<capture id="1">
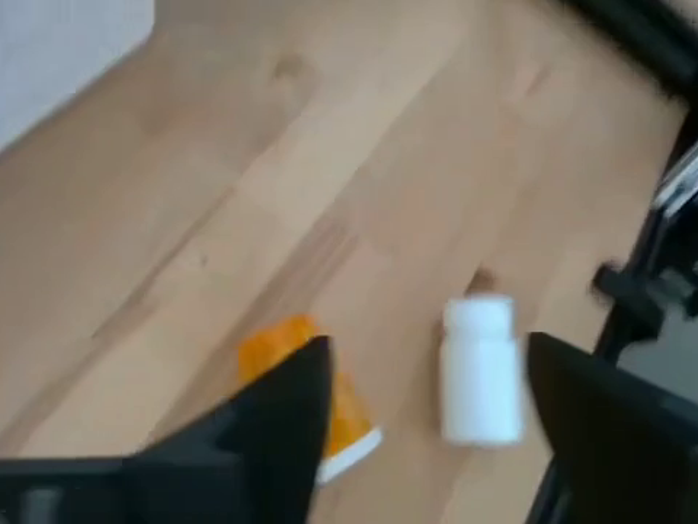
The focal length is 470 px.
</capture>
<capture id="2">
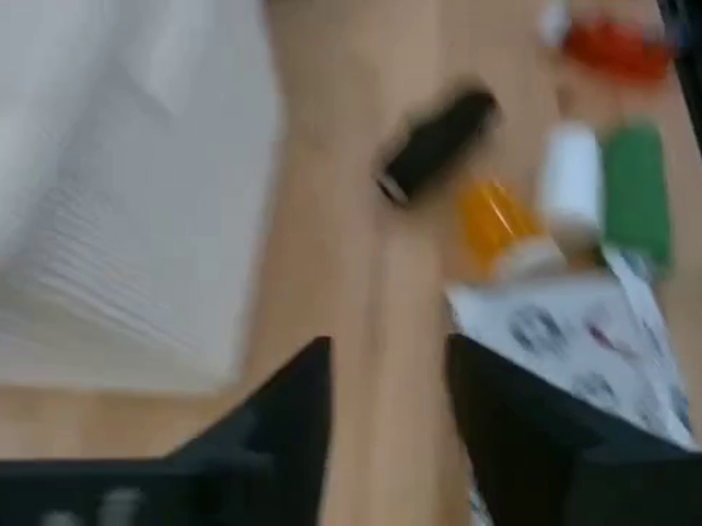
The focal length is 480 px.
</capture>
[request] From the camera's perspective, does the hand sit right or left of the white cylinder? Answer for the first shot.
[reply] left
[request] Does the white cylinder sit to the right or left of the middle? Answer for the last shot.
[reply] right
